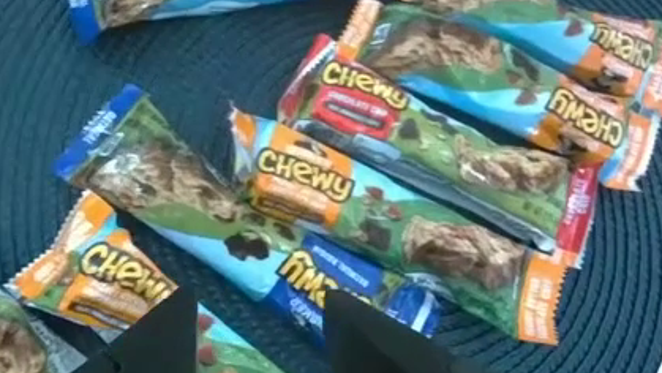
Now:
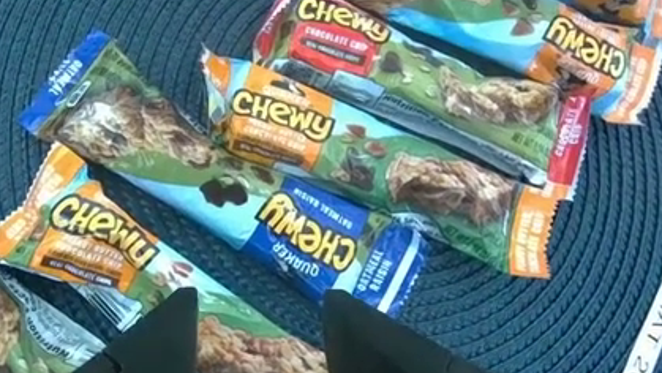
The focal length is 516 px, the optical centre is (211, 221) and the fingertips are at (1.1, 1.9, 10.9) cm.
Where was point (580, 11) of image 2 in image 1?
[579, 83]
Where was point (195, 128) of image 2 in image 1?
[220, 182]
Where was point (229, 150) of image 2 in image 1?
[253, 206]
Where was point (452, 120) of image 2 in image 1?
[465, 186]
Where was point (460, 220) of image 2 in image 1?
[472, 284]
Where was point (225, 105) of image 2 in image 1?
[251, 162]
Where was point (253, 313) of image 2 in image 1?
[270, 366]
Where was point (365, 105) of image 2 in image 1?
[383, 166]
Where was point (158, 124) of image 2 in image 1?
[187, 177]
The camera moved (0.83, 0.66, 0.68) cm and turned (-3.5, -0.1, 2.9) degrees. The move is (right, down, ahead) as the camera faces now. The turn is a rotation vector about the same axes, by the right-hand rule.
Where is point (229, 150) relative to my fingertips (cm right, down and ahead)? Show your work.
In image 1: (253, 206)
Lens distortion: small
With the camera's turn undone = (253, 206) rotated by (3.5, 0.1, -2.9) degrees = (252, 172)
Shift in x = 252 - 229 = 23 px
Pixels from centre = 252 - 211 = 41 px
Depth = (focal length * move right - pixels from centre * move ahead) / shift = (516 * 0.83 - 41 * 0.68) / 23 = (428.28 - 27.88) / 23 = 400.4 / 23 = 17.4 cm
Right of the camera = (x - centre x) * depth / focal length = (229 - 211) * 17.4 / 516 = 0.6 cm
Down from the camera = (y - centre y) * depth / focal length = (150 - 221) * 17.4 / 516 = -2.4 cm
From the fingertips = (right, down, depth) - fingertips = (0.6, -2.4, 17.4) - (1.1, 1.9, 10.9) = (-0.5, -4.3, 6.5) cm
Is that point where the fingertips would close? no
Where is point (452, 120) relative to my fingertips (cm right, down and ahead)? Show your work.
In image 1: (465, 186)
Lens distortion: small
With the camera's turn undone = (465, 186) rotated by (3.5, 0.1, -2.9) degrees = (465, 141)
Shift in y = 141 - 120 = 21 px
Pixels from centre = 141 - 221 = -80 px
Depth = (focal length * move down - pixels from centre * move ahead) / shift = (516 * 0.66 - (-80) * 0.68) / 21 = (340.56 - (-54.4)) / 21 = 394.96 / 21 = 18.8 cm
Right of the camera = (x - centre x) * depth / focal length = (452 - 211) * 18.8 / 516 = 8.8 cm
Down from the camera = (y - centre y) * depth / focal length = (120 - 221) * 18.8 / 516 = -3.7 cm
From the fingertips = (right, down, depth) - fingertips = (8.8, -3.7, 18.8) - (1.1, 1.9, 10.9) = (7.7, -5.6, 7.9) cm
Is that point where the fingertips would close? no
